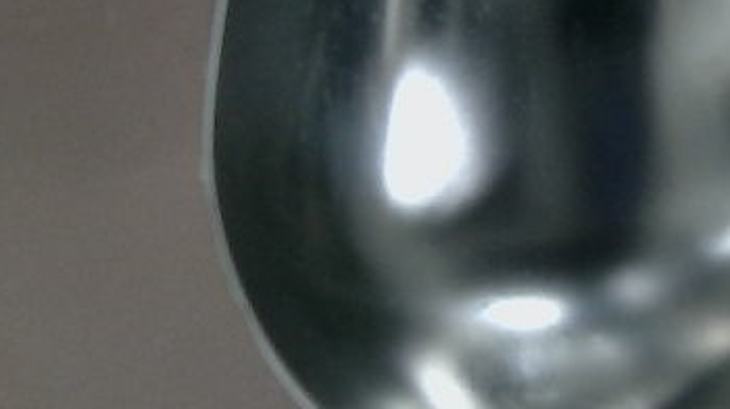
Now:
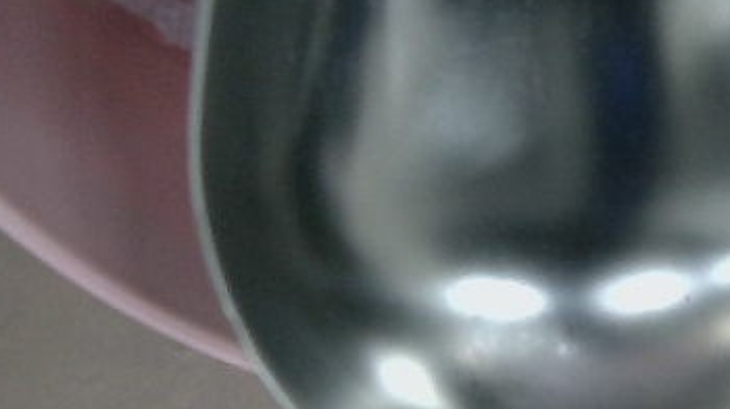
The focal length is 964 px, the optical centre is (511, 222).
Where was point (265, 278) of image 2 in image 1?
moved
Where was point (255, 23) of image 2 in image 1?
moved
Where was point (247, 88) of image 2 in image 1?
moved
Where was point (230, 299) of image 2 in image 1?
moved
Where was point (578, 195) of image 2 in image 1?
moved
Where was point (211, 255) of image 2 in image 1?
moved
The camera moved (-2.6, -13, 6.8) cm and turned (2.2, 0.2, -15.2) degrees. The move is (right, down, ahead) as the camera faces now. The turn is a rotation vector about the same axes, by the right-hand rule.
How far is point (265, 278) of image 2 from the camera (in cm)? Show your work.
Match in image 1: it moved, so can't triangulate
Depth by eye ≈ 11.3 cm
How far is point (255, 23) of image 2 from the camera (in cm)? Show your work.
Match in image 1: it moved, so can't triangulate
Depth by eye ≈ 12.1 cm
